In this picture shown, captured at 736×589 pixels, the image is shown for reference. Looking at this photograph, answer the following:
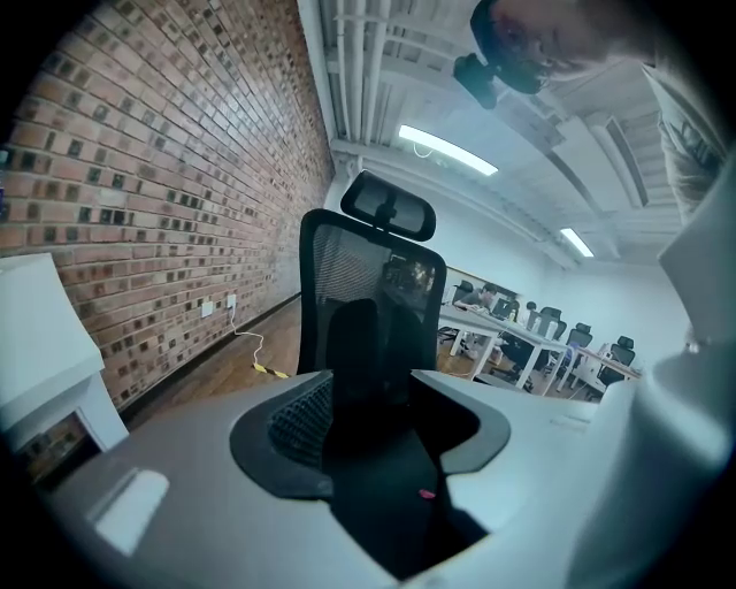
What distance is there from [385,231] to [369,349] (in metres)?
0.35

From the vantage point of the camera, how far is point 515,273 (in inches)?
123.02

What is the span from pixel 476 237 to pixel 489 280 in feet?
3.03

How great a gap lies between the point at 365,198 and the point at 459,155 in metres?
1.82

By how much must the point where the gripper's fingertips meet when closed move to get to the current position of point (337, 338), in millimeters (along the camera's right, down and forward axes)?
(-84, 65, 289)

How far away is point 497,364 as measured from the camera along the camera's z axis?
2233mm

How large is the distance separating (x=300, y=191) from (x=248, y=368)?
179.4 cm

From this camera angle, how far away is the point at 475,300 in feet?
7.86

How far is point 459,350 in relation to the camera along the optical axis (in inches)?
90.25

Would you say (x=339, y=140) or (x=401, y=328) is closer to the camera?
(x=401, y=328)

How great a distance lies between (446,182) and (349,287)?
8.854 ft

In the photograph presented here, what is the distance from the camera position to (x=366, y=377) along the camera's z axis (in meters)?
0.42

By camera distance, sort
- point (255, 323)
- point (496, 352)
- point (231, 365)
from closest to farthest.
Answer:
point (231, 365) < point (255, 323) < point (496, 352)

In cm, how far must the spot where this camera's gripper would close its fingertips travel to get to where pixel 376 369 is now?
36.4

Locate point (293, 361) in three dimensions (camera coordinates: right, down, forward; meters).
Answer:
(-0.610, 0.586, 1.271)

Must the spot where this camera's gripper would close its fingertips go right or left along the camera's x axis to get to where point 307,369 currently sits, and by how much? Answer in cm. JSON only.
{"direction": "left", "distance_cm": 14.7}

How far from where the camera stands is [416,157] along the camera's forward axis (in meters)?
2.16

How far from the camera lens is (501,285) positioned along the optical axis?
3187mm

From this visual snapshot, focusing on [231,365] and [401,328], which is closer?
[401,328]

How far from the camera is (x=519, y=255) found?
3.04 meters

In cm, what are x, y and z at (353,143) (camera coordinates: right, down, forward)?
(-22.8, -206.4, 202.9)

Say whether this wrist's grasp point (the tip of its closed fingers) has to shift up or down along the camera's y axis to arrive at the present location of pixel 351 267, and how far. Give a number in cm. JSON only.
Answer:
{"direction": "up", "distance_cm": 11.0}

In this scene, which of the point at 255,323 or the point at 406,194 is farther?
the point at 255,323

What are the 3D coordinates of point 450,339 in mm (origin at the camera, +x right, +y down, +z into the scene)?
(1234, 783, 2473)

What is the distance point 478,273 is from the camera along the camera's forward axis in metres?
3.12

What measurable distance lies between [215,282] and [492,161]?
11.030 feet

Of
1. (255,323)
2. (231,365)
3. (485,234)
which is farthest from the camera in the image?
(485,234)
